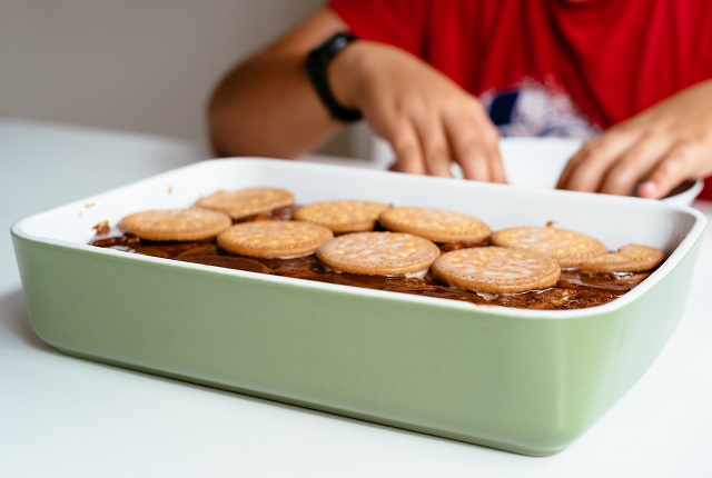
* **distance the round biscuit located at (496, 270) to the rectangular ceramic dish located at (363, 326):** 0.114 m
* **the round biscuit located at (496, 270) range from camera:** 0.651 m
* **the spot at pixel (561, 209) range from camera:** 0.783 m
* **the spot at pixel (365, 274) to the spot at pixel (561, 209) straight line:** 0.176 m
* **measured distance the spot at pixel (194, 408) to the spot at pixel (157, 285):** 0.061 m
